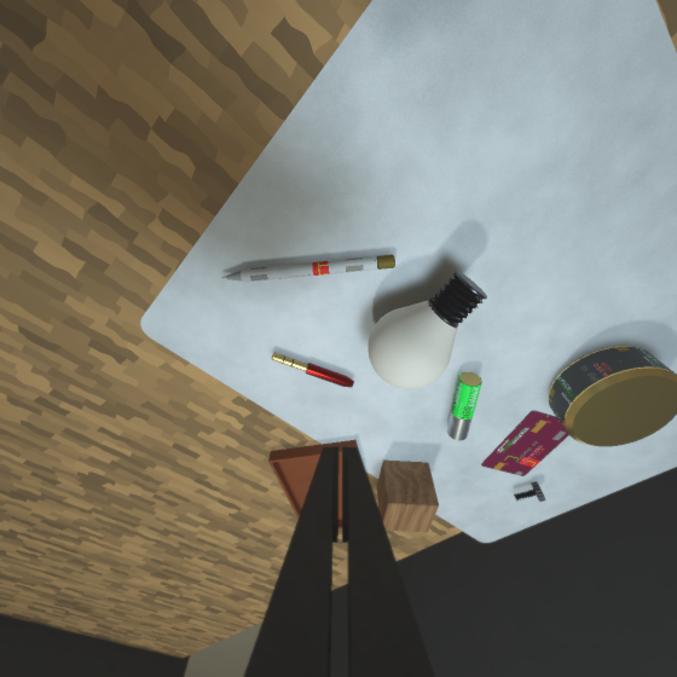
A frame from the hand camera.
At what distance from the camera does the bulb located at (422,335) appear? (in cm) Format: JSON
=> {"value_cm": 21.1}
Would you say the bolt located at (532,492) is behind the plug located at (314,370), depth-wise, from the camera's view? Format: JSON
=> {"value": true}
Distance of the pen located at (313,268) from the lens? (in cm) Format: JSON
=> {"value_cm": 22.8}
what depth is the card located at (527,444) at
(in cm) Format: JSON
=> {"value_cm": 33.6}
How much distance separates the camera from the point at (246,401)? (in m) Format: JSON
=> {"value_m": 0.309}
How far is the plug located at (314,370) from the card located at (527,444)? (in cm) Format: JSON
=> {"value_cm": 22.7}
